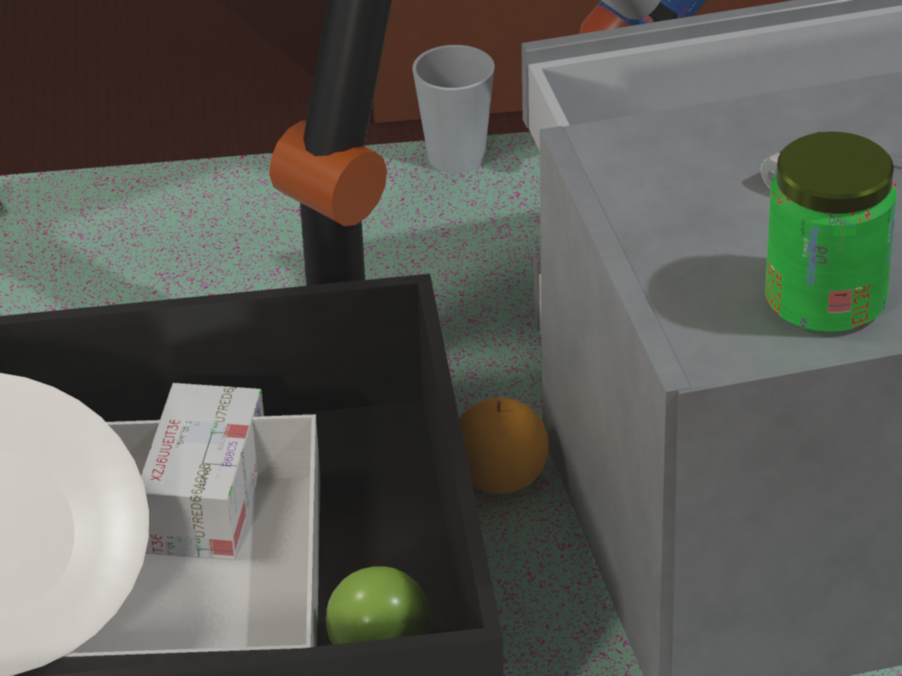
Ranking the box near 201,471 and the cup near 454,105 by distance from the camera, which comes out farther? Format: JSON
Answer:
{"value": "cup"}
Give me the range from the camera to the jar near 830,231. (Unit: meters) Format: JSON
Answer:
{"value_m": 1.77}
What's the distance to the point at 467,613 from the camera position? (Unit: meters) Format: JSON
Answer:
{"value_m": 1.99}
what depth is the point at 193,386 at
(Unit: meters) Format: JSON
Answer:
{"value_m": 2.15}
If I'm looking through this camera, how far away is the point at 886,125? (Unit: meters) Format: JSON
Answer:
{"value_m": 2.01}
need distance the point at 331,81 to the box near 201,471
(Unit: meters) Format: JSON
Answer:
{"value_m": 0.31}
